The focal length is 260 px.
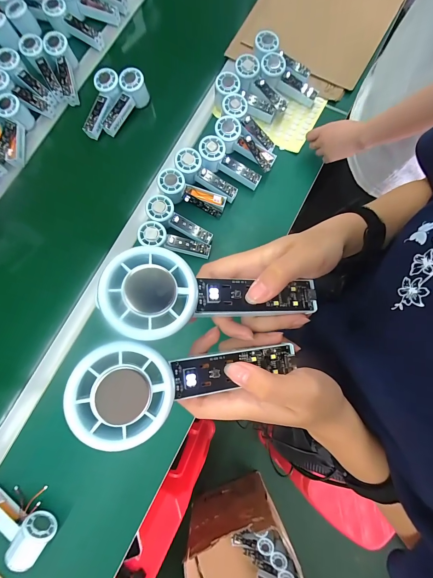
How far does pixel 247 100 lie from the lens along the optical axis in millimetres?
589

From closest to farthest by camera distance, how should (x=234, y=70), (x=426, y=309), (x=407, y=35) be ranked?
(x=426, y=309) < (x=407, y=35) < (x=234, y=70)

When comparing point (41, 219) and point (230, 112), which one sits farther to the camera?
point (41, 219)

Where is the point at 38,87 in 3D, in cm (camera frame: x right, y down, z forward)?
(-42.3, -47.7, 61.3)

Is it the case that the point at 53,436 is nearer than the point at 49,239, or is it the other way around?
the point at 53,436

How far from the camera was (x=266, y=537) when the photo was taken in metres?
0.879

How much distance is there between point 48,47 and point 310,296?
0.840 metres

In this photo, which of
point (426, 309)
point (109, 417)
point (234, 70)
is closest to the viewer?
point (109, 417)

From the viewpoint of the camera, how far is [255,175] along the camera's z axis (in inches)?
22.65

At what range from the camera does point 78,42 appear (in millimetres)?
662

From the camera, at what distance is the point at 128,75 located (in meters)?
0.588

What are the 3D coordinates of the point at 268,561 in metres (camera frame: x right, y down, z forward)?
(0.178, 0.931, 0.884)

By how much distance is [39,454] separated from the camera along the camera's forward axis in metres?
0.543

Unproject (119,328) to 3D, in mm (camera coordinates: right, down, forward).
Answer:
(-56, 23, 149)

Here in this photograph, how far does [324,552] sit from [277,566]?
0.868 m

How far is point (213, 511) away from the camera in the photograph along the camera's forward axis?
3.223 feet

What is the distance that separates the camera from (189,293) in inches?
6.46

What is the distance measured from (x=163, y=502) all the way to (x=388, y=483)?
67.2 centimetres

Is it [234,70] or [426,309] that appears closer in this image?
[426,309]

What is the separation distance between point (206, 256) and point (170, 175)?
18.5cm

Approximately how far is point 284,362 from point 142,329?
0.364 feet

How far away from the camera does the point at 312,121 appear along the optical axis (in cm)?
63.7

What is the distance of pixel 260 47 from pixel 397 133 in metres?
0.387
